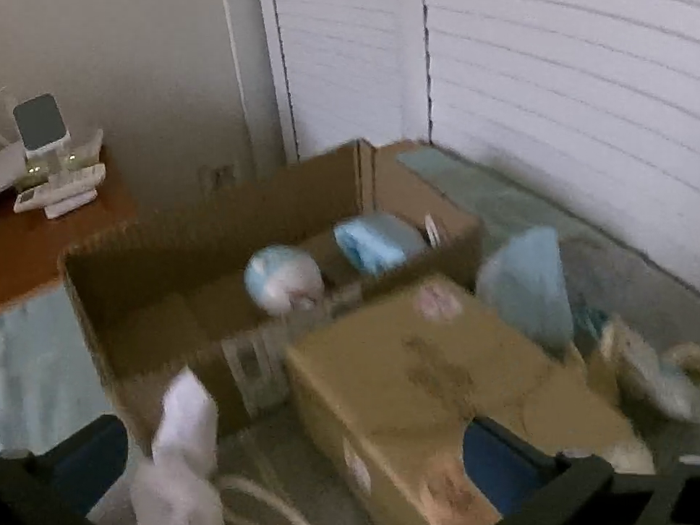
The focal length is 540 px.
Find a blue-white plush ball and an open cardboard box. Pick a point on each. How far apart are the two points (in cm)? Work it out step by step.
Blue-white plush ball: pixel (285, 278), depth ~ 31.7 cm
Open cardboard box: pixel (129, 257), depth ~ 34.4 cm
Offset across the image ~ 10.4 cm
Depth offset = 34.4 - 31.7 = 2.7 cm
Straight-line distance = sqrt(offset across the image**2 + depth offset**2) = sqrt(10.4**2 + 2.7**2) = 10.7 cm
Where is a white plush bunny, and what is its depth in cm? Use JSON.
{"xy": [183, 479], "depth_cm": 22.5}
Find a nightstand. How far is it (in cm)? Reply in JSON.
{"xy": [12, 257], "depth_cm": 59.3}
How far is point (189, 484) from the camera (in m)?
0.224
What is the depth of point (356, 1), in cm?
62.3
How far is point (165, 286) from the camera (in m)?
0.365
